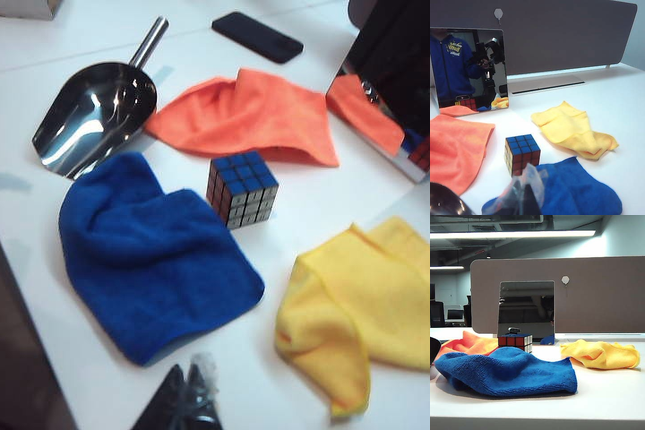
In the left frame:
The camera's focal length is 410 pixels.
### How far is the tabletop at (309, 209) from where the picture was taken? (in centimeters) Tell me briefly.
Measured from the camera, the tabletop at (309, 209) is 48.9 centimeters away.

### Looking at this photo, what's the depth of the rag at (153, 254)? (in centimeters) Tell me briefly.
The distance from the camera to the rag at (153, 254) is 39.2 centimeters.

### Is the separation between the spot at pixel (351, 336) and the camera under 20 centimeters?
no

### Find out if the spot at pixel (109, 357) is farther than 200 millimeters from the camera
yes

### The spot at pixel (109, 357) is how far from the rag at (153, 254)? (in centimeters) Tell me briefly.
The distance from the rag at (153, 254) to the spot at pixel (109, 357) is 9.7 centimeters.

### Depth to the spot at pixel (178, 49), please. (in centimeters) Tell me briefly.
The estimated depth of the spot at pixel (178, 49) from the camera is 68.9 centimeters.

